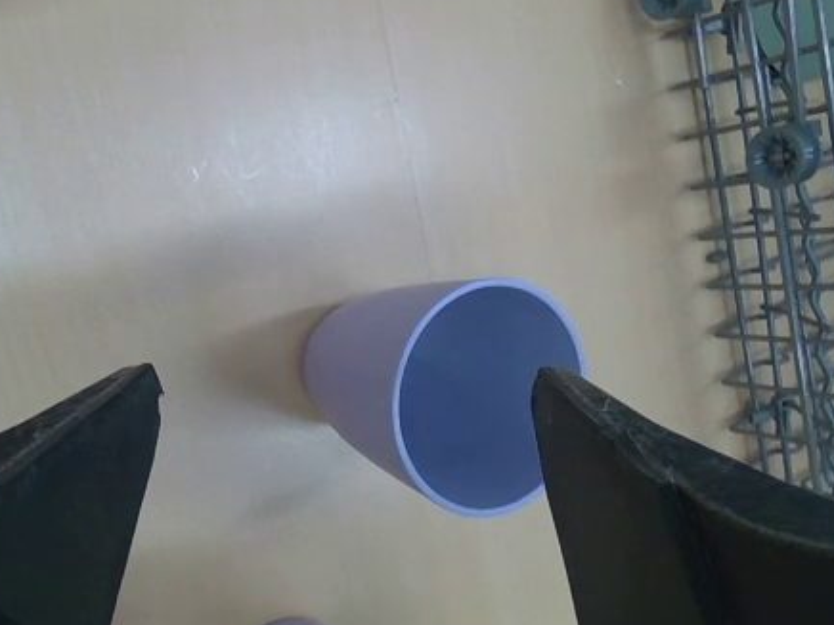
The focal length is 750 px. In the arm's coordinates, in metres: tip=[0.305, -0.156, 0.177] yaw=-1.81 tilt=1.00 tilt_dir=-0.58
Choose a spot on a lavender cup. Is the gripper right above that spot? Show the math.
Lavender cup: at (456, 394)
Going straight down, the gripper lands at: (173, 351)
Gap right in the image ≈ 0.108 m
Gap up in the image ≈ -0.020 m
Image right, in the arm's axes = (cos(yaw), sin(yaw)) = (cos(-1.81), sin(-1.81)) = (-0.237, -0.972)
Image up, in the arm's axes = (-sin(yaw), cos(yaw)) = (0.972, -0.237)
Move = gap right × image right + gap up × image up = 0.108 × (-0.237, -0.972) + (-0.020) × (0.972, -0.237) = (-0.045, -0.100) m
New position = tip + move = (0.305, -0.156) + (-0.045, -0.100) = (0.260, -0.256) m
Length of the move = √((-0.045)² + (-0.100)²) = 0.110 m
Lined up (within 0.02 m)? 0.110 ≥ 0.02, so no
